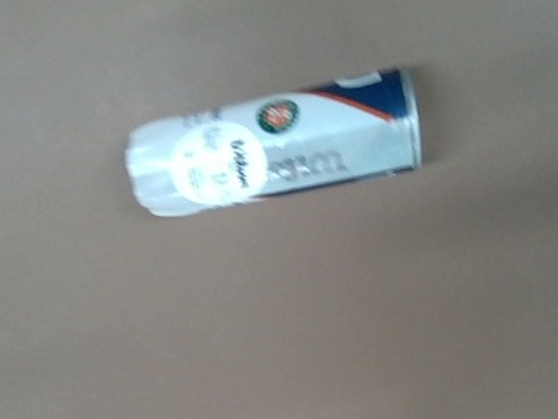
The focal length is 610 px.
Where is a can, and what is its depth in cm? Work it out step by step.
Pixel: (272, 163)
Opposite edges: (128, 174), (418, 116)
Size in the image = √((418 - 128)² + (174 - 116)²) = 296 px
Physical size ≈ 20.9 cm
Distance from the camera = focal length × physical size / size in the image = 610 × 20.9 / 296 = 43.1 cm
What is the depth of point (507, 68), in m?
0.45
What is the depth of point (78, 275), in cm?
56.0
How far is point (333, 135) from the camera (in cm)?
41.5
